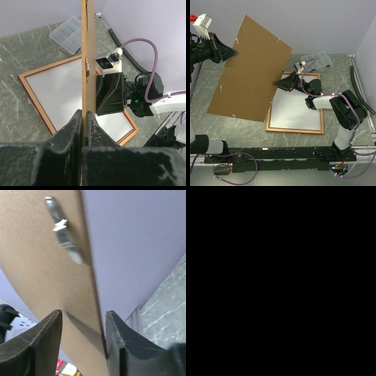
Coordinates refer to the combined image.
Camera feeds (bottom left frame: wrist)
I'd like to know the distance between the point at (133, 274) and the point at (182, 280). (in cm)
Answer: 17.9 cm
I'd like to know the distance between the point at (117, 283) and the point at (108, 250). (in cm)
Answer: 12.1 cm
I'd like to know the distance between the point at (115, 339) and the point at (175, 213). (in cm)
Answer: 62.1 cm
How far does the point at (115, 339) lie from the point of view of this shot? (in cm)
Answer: 9.3 cm
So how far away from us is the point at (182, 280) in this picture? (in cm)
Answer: 58.6 cm
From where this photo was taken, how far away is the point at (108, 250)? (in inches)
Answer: 27.6 in
